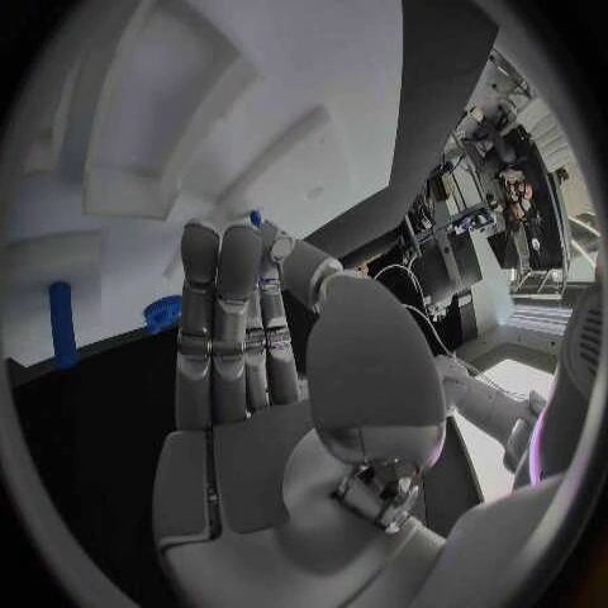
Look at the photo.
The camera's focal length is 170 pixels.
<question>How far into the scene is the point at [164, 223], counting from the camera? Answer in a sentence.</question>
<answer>The point at [164, 223] is at a depth of 0.086 metres.</answer>
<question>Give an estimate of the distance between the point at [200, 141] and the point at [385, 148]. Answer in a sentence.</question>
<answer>Measured in 3D, the distance from the point at [200, 141] to the point at [385, 148] is 0.142 metres.</answer>
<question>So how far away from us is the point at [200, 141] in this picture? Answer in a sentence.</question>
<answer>The point at [200, 141] is at a depth of 0.057 metres.</answer>
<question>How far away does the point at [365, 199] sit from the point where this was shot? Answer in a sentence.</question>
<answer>The camera sees the point at [365, 199] at a depth of 0.211 metres.</answer>
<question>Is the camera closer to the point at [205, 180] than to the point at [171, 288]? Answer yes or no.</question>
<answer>Yes</answer>
